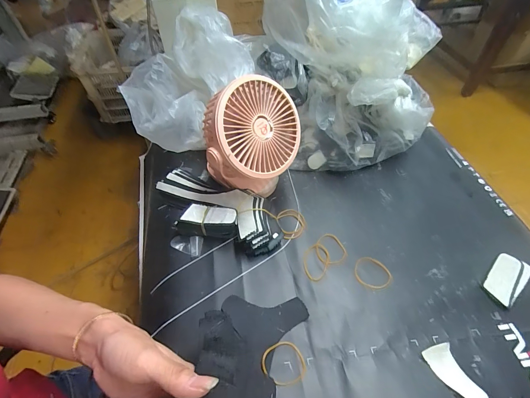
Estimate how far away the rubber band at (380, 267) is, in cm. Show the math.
Edge pixels: (354, 274), (391, 274)
Actual size ~ 4.7 cm
Apparent size = 391 - 354 = 37 px
Focal length ~ 290 px
Depth = focal length * actual size / apparent size = 290 * 4.7 / 37 = 36.8 cm
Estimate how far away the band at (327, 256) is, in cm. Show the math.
Edge pixels: (320, 237), (340, 262)
Actual size ~ 4.3 cm
Apparent size = sqrt((340 - 320)**2 + (262 - 237)**2) = 32 px
Depth = focal length * actual size / apparent size = 290 * 4.3 / 32 = 39.0 cm
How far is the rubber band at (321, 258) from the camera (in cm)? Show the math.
Edge pixels: (317, 242), (317, 281)
Actual size ~ 5.0 cm
Apparent size = 281 - 242 = 39 px
Depth = focal length * actual size / apparent size = 290 * 5.0 / 39 = 37.2 cm
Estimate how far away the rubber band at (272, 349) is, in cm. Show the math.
Edge pixels: (261, 363), (305, 363)
Actual size ~ 4.7 cm
Apparent size = 305 - 261 = 44 px
Depth = focal length * actual size / apparent size = 290 * 4.7 / 44 = 31.0 cm
